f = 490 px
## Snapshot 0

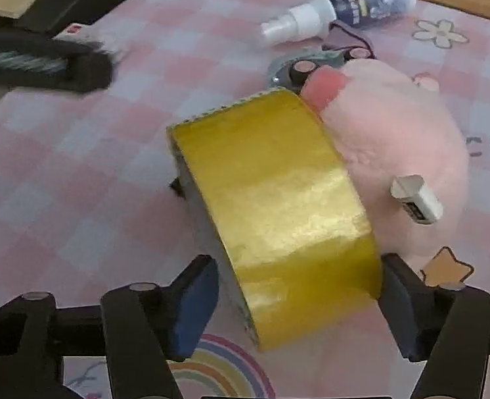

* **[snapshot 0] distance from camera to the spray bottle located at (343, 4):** 28.4 cm
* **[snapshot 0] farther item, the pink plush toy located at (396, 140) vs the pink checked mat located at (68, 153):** The pink checked mat
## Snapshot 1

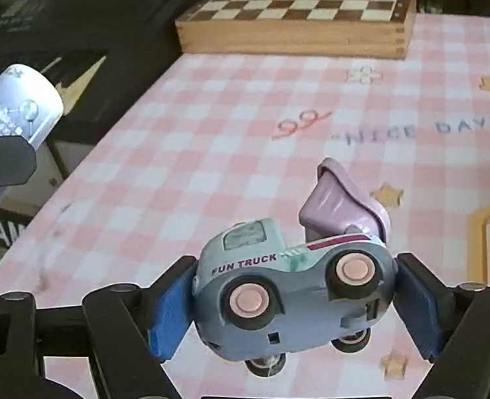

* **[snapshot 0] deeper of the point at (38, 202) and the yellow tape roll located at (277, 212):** The point at (38, 202)
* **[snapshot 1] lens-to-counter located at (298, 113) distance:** 46.2 cm
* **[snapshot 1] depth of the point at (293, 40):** 53.8 cm
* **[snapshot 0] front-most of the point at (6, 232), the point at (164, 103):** The point at (6, 232)
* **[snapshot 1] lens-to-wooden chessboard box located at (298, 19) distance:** 52.2 cm
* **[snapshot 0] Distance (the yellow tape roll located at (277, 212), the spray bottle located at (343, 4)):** 20.2 cm
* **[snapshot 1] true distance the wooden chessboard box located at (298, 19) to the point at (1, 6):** 61.9 cm
